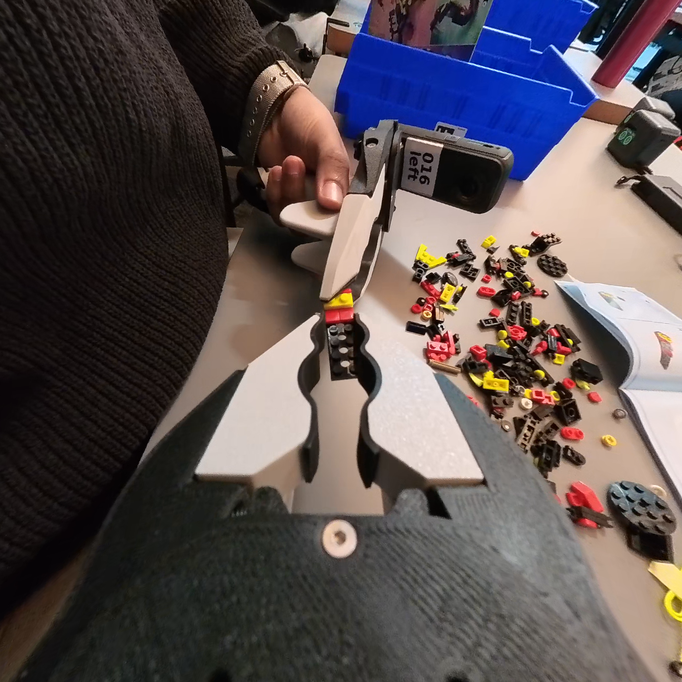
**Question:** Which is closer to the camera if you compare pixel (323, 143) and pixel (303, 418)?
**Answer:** pixel (303, 418)

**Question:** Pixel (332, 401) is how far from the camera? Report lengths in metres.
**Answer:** 0.195

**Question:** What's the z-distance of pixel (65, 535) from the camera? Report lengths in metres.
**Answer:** 0.141

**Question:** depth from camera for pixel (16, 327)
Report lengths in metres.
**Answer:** 0.118

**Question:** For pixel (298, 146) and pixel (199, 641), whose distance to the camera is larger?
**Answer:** pixel (298, 146)

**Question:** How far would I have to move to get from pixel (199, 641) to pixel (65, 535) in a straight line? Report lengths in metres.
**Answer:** 0.164

